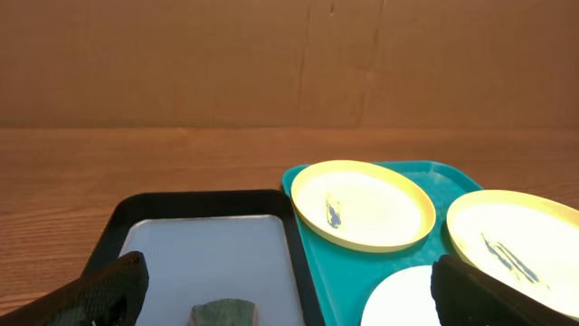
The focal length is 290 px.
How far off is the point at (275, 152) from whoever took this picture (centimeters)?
52.7 cm
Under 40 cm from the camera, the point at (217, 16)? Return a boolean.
False
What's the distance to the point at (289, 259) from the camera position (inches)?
12.1 in
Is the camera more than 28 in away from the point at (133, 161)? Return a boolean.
False
